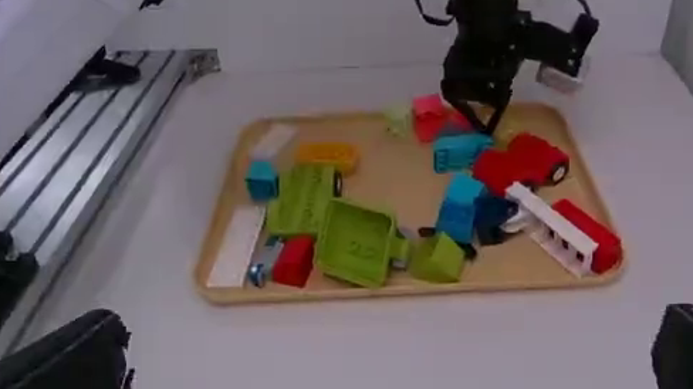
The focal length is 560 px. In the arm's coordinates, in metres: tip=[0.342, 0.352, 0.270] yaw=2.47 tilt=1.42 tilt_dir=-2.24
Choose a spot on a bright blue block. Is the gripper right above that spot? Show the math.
Bright blue block: pixel (459, 209)
Where the gripper would land: below the picture
Error right in the picture ≈ 0.049 m
Error up in the picture ≈ 0.325 m
Picture right, in the arm's axes = (cos(yaw), sin(yaw)) = (cos(2.47), sin(2.47)) = (-0.783, 0.622)
Picture up, in the arm's axes = (-sin(yaw), cos(yaw)) = (-0.622, -0.783)
Move = error right · picture right + error up · picture up = 0.049 · (-0.783, 0.622) + 0.325 · (-0.622, -0.783) = (-0.241, -0.224) m
New position = tip + move = (0.342, 0.352) + (-0.241, -0.224) = (0.101, 0.128) m
Distance to move = √((-0.241)² + (-0.224)²) = 0.329 m
Lined up (within 0.02 m)? 0.329 ≥ 0.02, so no
